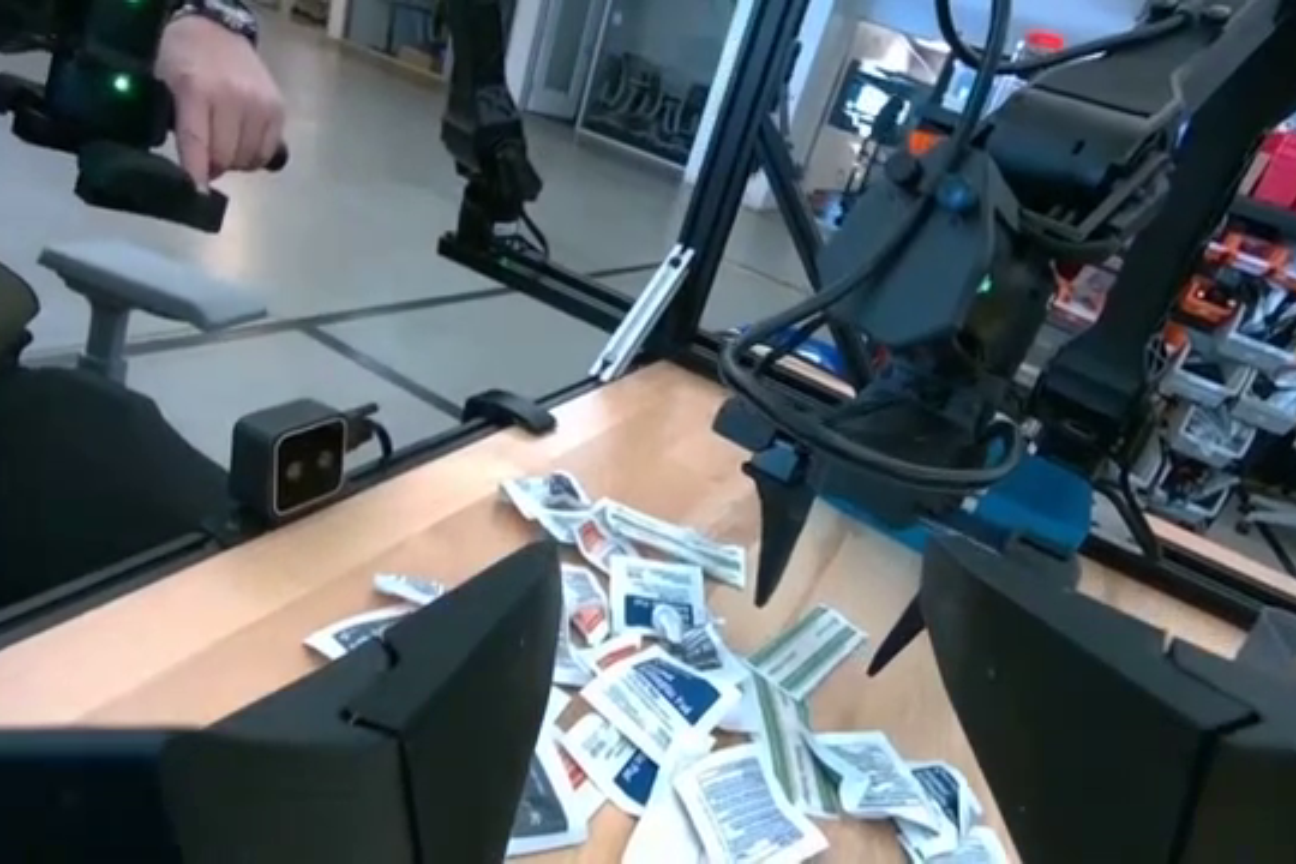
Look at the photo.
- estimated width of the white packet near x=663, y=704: 0.048 m
